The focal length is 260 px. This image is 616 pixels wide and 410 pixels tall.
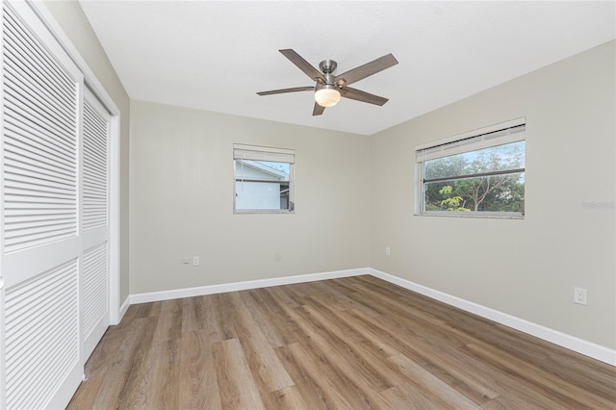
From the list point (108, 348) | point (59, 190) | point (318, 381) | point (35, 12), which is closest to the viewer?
point (35, 12)

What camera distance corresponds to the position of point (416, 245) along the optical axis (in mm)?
3674

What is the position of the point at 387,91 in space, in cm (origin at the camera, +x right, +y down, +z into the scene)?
(87, -124, 290)

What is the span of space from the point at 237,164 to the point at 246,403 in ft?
9.35

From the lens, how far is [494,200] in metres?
2.83

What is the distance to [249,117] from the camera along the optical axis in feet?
12.2

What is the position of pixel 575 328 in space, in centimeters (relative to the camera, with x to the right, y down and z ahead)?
(218, 101, 217)

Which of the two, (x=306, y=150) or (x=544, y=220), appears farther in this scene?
(x=306, y=150)

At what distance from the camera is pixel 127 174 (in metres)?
3.03

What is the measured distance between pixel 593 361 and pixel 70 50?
4.12 metres

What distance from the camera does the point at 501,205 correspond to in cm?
276

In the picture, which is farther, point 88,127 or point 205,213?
point 205,213

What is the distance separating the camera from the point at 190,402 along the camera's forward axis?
1559 mm

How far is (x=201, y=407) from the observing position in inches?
59.7

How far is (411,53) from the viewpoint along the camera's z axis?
2191 mm

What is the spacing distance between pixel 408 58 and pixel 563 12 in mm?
969

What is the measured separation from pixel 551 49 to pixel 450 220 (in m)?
1.82

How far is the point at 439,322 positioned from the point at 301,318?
139 centimetres

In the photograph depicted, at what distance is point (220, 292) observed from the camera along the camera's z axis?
3543mm

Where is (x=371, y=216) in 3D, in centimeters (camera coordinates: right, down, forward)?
(109, 19, 457)

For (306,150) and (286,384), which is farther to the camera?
(306,150)

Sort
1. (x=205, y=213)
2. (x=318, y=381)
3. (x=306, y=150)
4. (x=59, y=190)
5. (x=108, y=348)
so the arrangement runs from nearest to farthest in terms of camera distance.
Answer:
(x=59, y=190) → (x=318, y=381) → (x=108, y=348) → (x=205, y=213) → (x=306, y=150)

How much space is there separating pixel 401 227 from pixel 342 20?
2.88 meters
